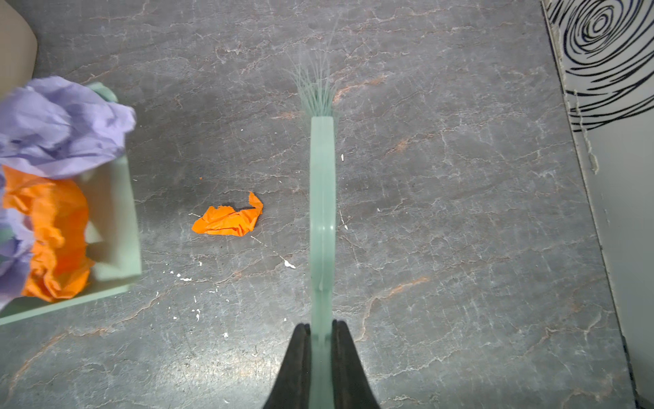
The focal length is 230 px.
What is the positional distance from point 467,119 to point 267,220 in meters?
0.31

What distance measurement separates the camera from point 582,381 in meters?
0.27

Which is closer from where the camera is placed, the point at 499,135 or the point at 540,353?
the point at 540,353

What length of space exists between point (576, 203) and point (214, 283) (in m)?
0.49

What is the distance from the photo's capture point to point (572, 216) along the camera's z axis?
0.31m

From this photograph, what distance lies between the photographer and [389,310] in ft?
0.91

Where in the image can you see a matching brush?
[322, 194]

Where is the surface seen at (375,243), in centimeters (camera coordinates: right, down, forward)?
(7.2, 4.7, 29.2)

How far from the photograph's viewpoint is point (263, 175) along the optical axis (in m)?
0.30

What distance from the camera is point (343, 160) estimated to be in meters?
0.31

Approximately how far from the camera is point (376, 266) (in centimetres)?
28.7

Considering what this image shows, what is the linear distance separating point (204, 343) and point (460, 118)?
1.425 feet

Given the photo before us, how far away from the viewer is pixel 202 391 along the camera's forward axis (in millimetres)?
255

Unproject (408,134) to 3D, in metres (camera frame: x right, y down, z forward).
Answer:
(0.126, -0.091, 0.322)

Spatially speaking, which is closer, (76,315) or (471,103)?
(76,315)

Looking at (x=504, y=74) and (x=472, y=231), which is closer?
(x=472, y=231)

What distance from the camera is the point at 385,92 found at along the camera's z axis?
334 millimetres

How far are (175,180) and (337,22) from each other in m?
0.33
